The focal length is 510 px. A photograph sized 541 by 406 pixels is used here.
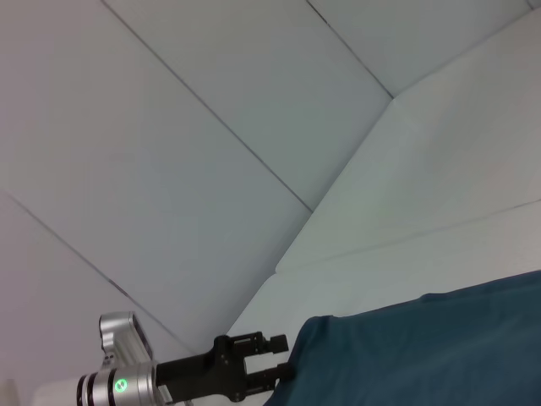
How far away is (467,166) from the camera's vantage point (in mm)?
712

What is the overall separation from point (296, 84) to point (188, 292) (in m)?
0.533

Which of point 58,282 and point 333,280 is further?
point 58,282

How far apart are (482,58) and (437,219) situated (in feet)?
1.637

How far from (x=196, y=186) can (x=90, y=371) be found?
1.284 ft

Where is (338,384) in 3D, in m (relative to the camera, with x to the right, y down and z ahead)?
(0.066, 0.185, 0.532)

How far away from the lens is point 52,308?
89.3 cm

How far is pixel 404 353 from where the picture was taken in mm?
486

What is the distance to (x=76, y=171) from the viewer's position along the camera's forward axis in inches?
37.17

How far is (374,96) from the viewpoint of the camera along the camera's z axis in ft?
4.232

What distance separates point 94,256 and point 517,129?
722 mm

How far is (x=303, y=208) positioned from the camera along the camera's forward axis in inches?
44.73

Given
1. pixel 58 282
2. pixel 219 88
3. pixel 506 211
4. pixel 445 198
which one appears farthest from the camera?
pixel 219 88

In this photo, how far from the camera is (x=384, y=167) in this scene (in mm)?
980

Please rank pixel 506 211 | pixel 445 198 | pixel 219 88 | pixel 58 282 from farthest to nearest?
pixel 219 88 > pixel 58 282 > pixel 445 198 > pixel 506 211

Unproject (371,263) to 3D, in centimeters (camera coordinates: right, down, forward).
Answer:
(13.5, 8.1, 71.6)

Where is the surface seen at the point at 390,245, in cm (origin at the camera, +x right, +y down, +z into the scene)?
(16.0, 5.6, 71.3)

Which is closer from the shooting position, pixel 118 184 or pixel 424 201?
pixel 424 201

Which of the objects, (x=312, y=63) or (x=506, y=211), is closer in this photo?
(x=506, y=211)

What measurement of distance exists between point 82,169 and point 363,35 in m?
0.713

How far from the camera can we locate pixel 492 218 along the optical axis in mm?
570

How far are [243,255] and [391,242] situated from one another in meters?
0.414

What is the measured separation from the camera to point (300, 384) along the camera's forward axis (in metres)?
0.568
